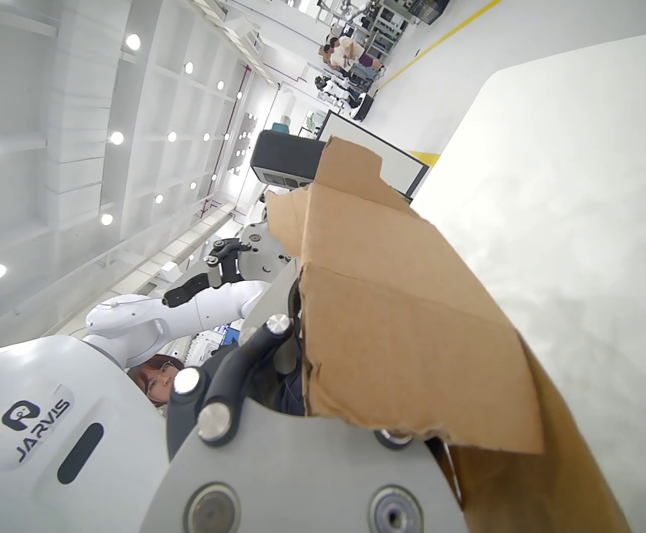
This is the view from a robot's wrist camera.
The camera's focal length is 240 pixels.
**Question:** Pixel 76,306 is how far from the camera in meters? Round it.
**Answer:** 4.5

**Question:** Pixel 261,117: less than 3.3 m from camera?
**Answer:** no

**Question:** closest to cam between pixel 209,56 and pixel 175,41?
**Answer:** pixel 175,41

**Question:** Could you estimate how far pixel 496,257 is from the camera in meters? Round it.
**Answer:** 0.3

